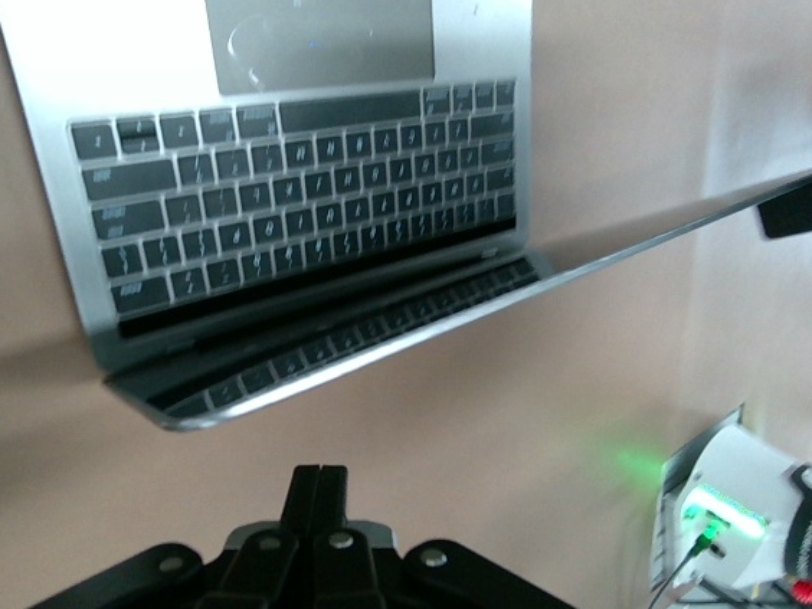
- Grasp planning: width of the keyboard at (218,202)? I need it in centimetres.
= 10.3
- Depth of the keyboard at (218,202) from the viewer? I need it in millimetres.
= 288
